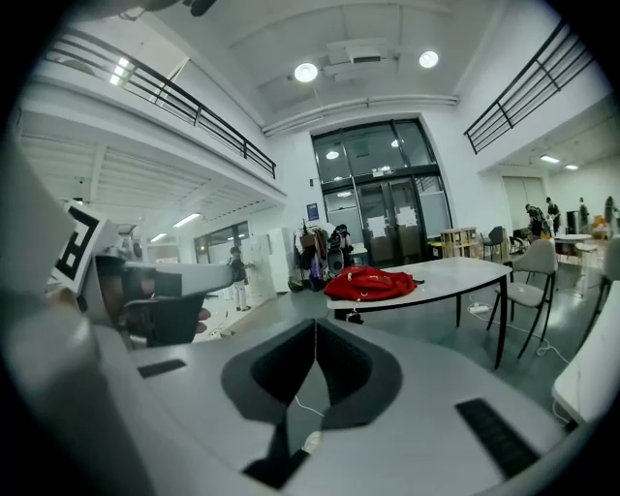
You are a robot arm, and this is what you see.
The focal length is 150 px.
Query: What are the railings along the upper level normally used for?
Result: They are used to keep people from falling off the edge.
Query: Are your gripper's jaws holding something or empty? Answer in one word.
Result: Empty
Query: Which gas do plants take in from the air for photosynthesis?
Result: Carbon dioxide
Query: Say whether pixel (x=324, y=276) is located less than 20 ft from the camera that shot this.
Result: yes
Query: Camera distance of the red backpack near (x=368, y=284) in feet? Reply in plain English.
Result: Its depth is about 2.4 ft.
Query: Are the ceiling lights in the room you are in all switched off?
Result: No, several are on.
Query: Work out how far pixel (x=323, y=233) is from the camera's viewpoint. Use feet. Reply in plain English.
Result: 11.6 ft from the camera.
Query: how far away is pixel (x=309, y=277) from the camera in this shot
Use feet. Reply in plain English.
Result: It's about 11.0 ft away.
